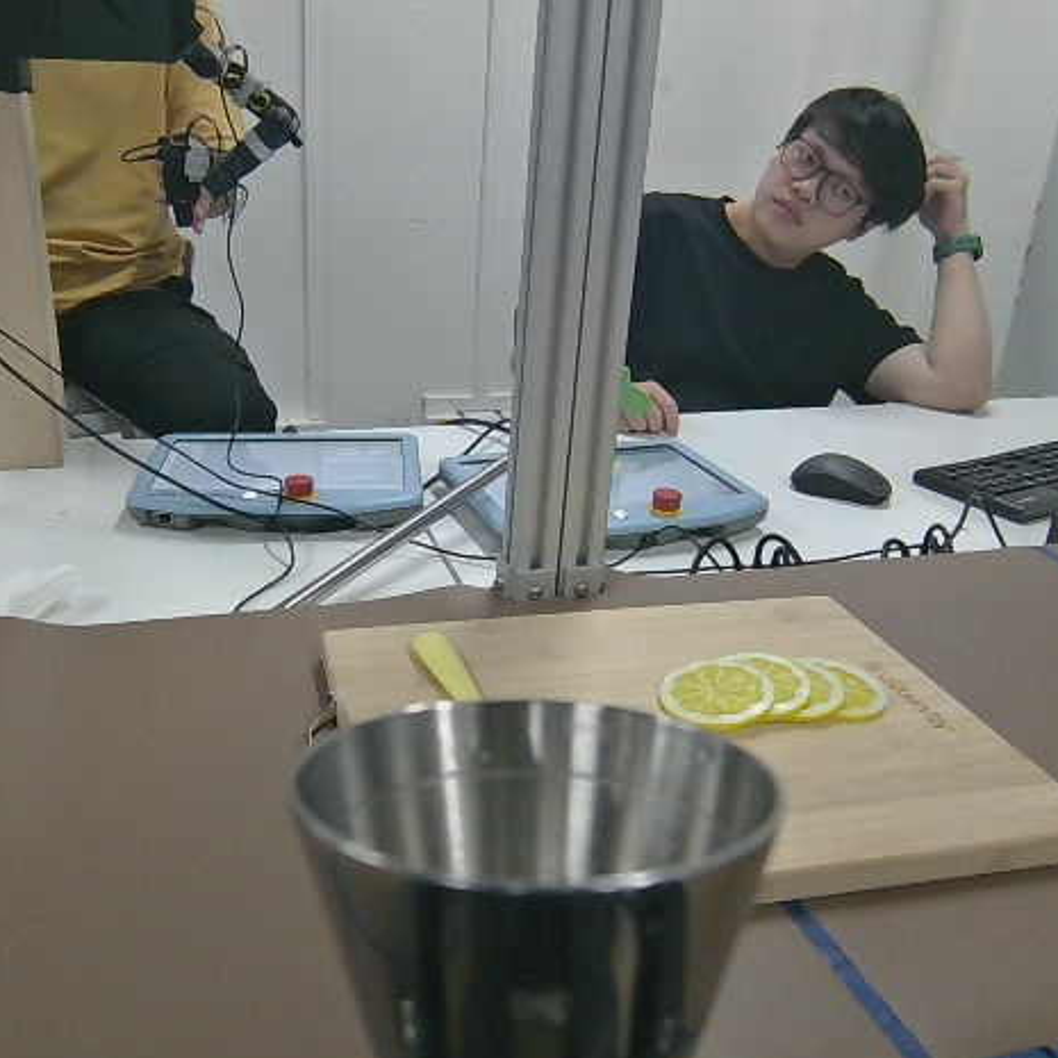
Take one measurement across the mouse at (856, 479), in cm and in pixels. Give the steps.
True span ≈ 10.3 cm
Opposite edges: (794, 467), (890, 486)
Span in the image = sqrt((890 - 794)^2 + (486 - 467)^2) = 98 px
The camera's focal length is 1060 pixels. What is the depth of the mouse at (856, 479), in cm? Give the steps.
Distance = focal length * true span / span in the image = 1060 * 10.3 / 98 = 111.4 cm
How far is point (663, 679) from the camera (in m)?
0.58
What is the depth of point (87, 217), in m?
1.52
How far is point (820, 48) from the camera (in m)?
2.47
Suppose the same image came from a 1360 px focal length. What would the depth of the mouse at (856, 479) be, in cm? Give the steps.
Distance = focal length * true span / span in the image = 1360 * 10.3 / 98 = 142.9 cm
